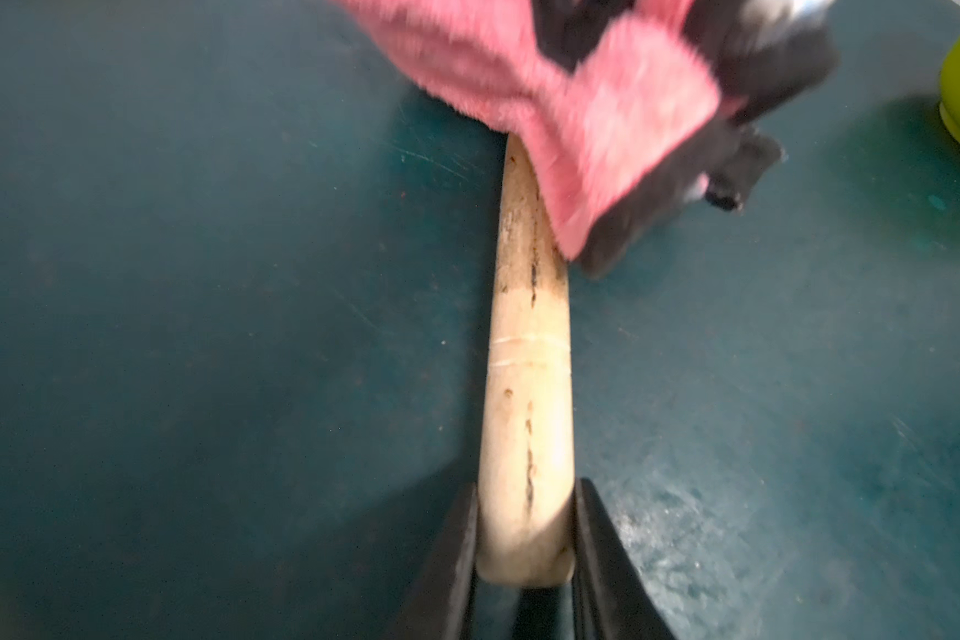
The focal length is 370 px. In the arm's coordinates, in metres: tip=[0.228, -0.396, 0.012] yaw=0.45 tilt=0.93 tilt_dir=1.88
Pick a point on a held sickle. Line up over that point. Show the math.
Held sickle: pixel (530, 380)
Going straight down, the gripper lands at: (523, 510)
Gap right in the picture ≈ -0.003 m
Gap up in the picture ≈ 0.026 m
Picture right, in the arm's axes = (cos(yaw), sin(yaw)) = (cos(0.45), sin(0.45)) = (0.900, 0.435)
Picture up, in the arm's axes = (-sin(yaw), cos(yaw)) = (-0.435, 0.900)
Move = gap right × picture right + gap up × picture up = -0.003 × (0.900, 0.435) + 0.026 × (-0.435, 0.900) = (-0.014, 0.022) m
Goal = tip + move = (0.228, -0.396) + (-0.014, 0.022) = (0.214, -0.374) m
Length of the move = √((-0.014)² + 0.022²) = 0.026 m
Already lined up (within 0.02 m)? 0.026 ≥ 0.02, so no
